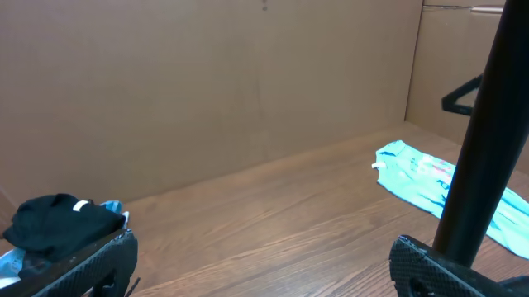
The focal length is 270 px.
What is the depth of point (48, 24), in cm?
63.8
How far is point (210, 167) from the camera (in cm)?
97.3
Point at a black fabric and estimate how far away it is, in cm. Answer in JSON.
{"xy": [52, 230], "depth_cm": 65.3}
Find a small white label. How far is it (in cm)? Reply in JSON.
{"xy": [81, 202], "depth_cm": 73.2}
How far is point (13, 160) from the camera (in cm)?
74.6
